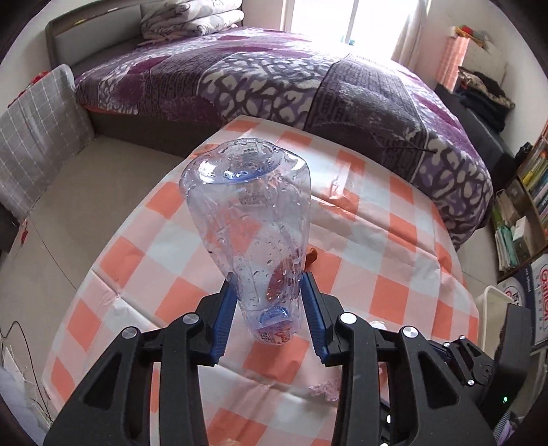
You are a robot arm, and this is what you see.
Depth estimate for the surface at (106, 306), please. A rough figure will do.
approx. 0.19 m
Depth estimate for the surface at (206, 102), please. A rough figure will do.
approx. 0.45 m
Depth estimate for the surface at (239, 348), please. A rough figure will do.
approx. 0.19 m
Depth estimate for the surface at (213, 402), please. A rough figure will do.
approx. 0.16 m
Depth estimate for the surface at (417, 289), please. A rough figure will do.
approx. 0.24 m
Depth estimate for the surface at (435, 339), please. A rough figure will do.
approx. 0.20 m
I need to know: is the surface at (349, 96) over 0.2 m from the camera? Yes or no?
yes
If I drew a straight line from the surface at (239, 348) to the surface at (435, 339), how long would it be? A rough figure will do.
approx. 0.27 m
